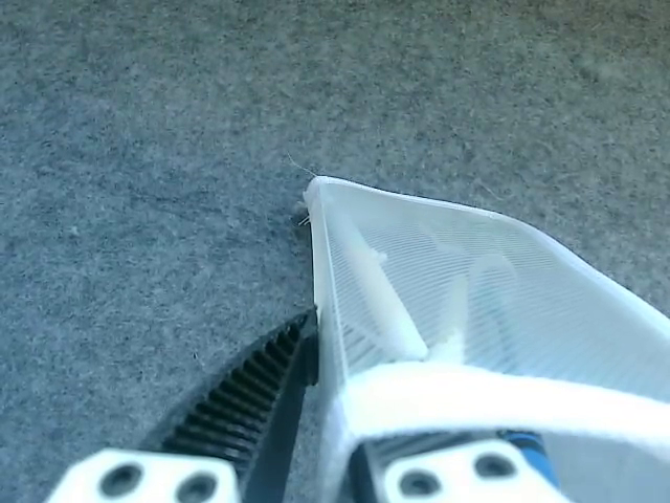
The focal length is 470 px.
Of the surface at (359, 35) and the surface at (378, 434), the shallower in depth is the surface at (378, 434).
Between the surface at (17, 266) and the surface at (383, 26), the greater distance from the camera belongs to the surface at (383, 26).
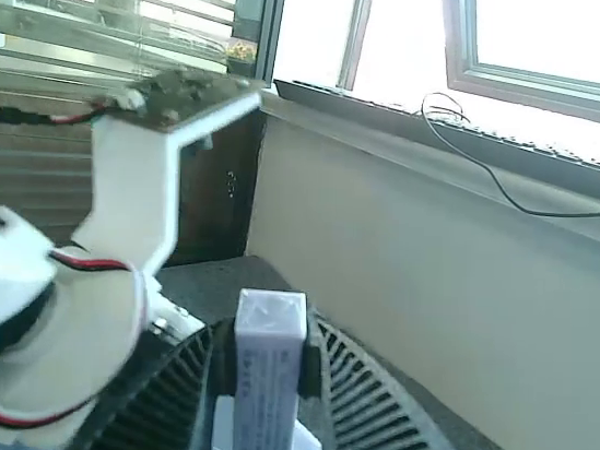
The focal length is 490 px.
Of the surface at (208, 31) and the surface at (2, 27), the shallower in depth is the surface at (2, 27).
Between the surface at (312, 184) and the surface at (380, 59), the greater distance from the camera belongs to the surface at (380, 59).
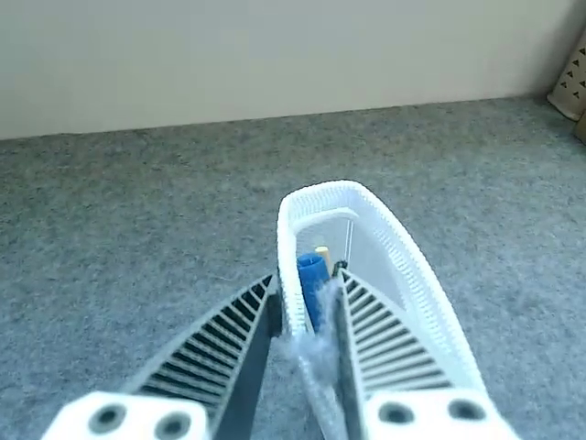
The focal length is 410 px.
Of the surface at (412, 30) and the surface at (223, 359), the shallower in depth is the surface at (223, 359).
